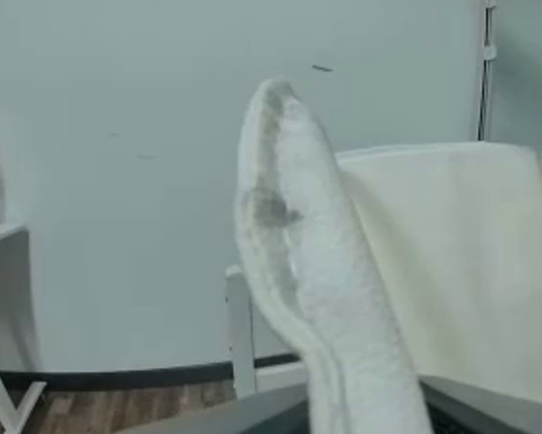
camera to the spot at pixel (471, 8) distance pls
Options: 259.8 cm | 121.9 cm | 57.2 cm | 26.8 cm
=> 121.9 cm
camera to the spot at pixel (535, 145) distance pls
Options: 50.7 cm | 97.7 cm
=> 97.7 cm
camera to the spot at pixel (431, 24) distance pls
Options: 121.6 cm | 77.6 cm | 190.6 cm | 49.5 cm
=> 121.6 cm
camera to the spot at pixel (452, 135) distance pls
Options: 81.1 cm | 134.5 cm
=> 134.5 cm
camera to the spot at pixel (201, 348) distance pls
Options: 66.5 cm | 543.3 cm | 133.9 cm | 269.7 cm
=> 133.9 cm
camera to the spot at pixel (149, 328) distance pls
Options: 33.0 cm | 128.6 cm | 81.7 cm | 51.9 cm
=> 128.6 cm
